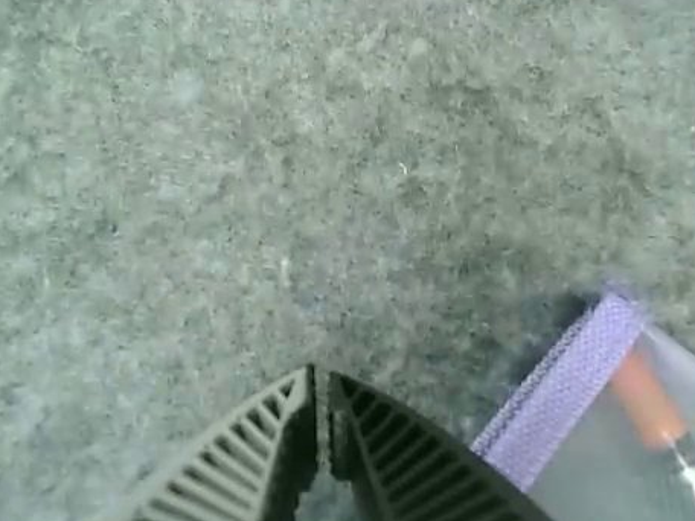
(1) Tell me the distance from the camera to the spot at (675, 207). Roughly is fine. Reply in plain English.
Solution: The camera is separated from the spot at (675, 207) by 179 mm.
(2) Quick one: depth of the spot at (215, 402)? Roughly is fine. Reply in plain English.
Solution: The estimated depth of the spot at (215, 402) from the camera is 152 mm.
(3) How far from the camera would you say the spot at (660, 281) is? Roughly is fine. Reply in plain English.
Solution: The distance between the lens and the spot at (660, 281) is 172 mm.
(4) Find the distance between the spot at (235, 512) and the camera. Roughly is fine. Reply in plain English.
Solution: Along the camera's viewing axis, the spot at (235, 512) is 90 mm out.
